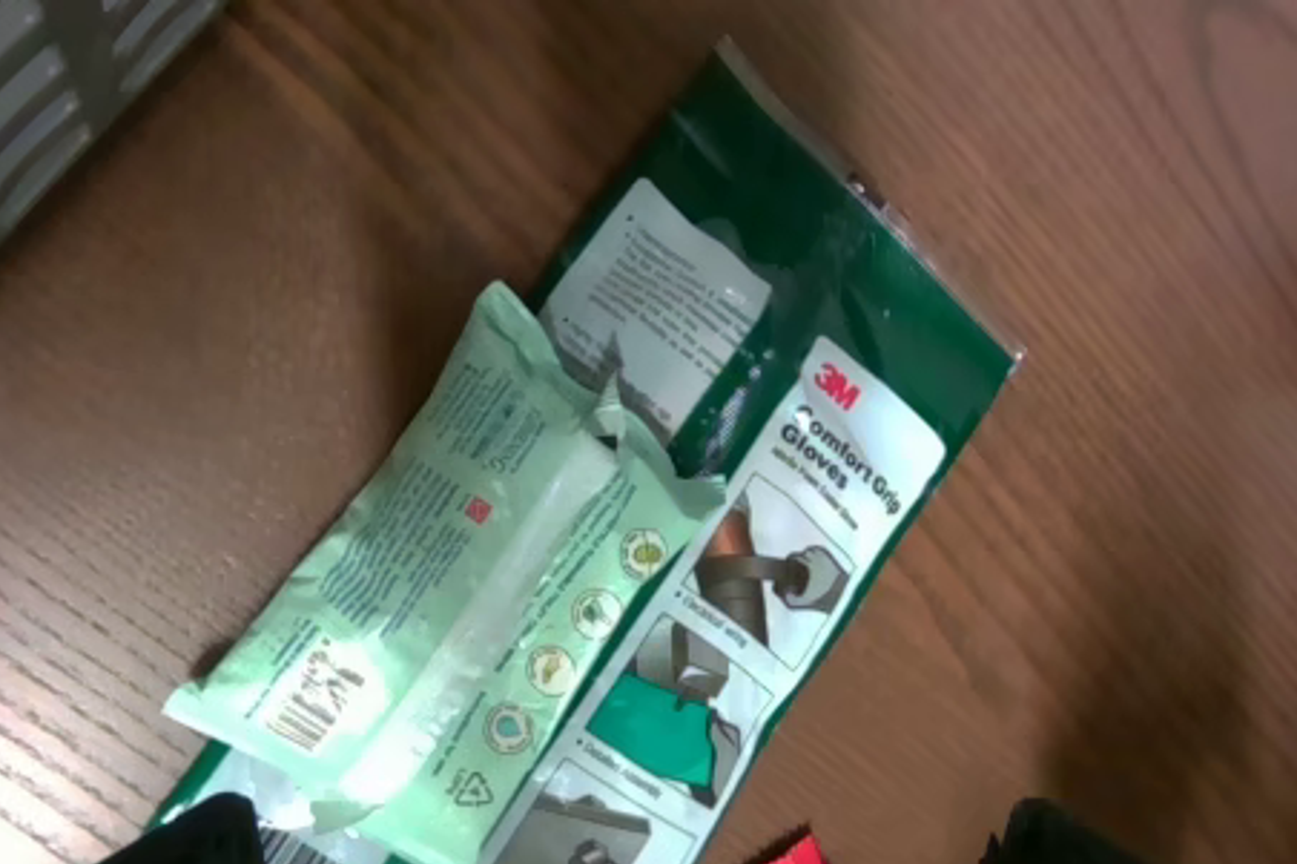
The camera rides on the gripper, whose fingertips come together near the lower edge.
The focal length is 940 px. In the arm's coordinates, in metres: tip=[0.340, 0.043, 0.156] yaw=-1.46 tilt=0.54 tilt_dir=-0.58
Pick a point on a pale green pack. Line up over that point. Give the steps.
Pale green pack: at (394, 684)
Where the gripper would land: (414, 636)
Gap right in the image ≈ -0.004 m
Gap up in the image ≈ -0.012 m
Image right, in the arm's axes = (cos(yaw), sin(yaw)) = (cos(-1.46), sin(-1.46)) = (0.111, -0.994)
Image up, in the arm's axes = (-sin(yaw), cos(yaw)) = (0.994, 0.111)
Move = gap right × image right + gap up × image up = -0.004 × (0.111, -0.994) + (-0.012) × (0.994, 0.111) = (-0.012, 0.003) m
New position = tip + move = (0.340, 0.043) + (-0.012, 0.003) = (0.328, 0.046) m
Length of the move = √((-0.012)² + 0.003²) = 0.012 m
Already lined up (within 0.02 m)? 0.012 < 0.02, so yes
